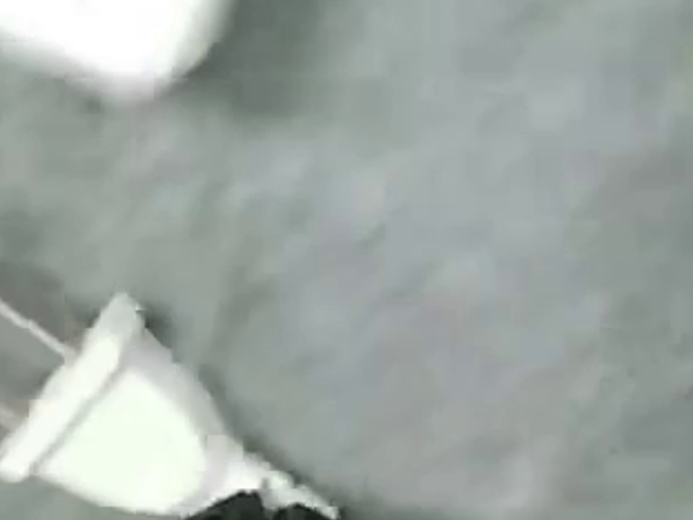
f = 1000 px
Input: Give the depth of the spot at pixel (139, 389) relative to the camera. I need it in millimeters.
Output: 117 millimeters
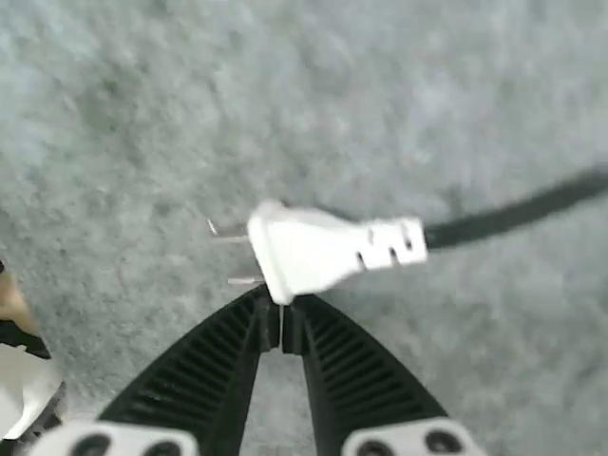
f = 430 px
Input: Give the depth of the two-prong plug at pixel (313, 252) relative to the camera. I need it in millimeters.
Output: 105 millimeters
